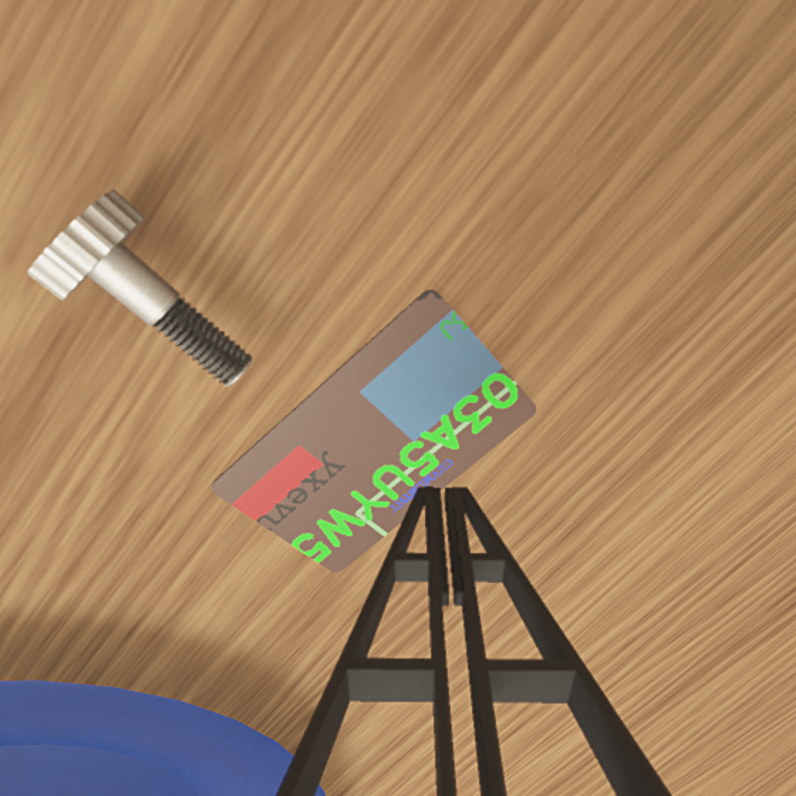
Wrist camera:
Input: Along the line the hand is pointing, how far ahead of the fingertips does the spot at pixel column 657, row 640 lie (cm)? Tell me briefly.
Output: About 4.1 cm, forward only.
Input: Before grasping the card @ column 378, row 435, what lateral and vertical alignment move is needed (cm)? Tell me briefly.
Output: Roughly 1.8 cm left and 0.4 cm up.
Input: Is the bolt @ column 134, row 284 on the left or right of the gripper as seen in the photo? Tell me briefly.
Output: Left, no doubt.
Input: Find the distance between the bolt @ column 134, row 284 and the camera. In cm, please. Tell me briefly.
Output: It's about 11.4 cm away.
